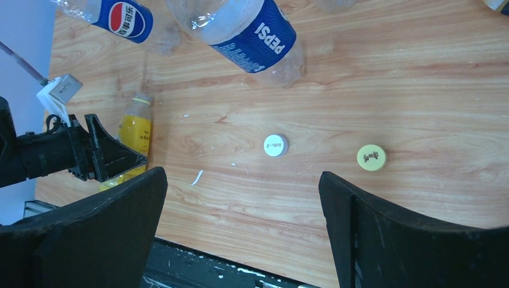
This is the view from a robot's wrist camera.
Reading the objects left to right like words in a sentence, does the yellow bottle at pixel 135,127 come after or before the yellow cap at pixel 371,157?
before
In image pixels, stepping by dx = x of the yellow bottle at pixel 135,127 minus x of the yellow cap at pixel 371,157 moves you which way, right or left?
left
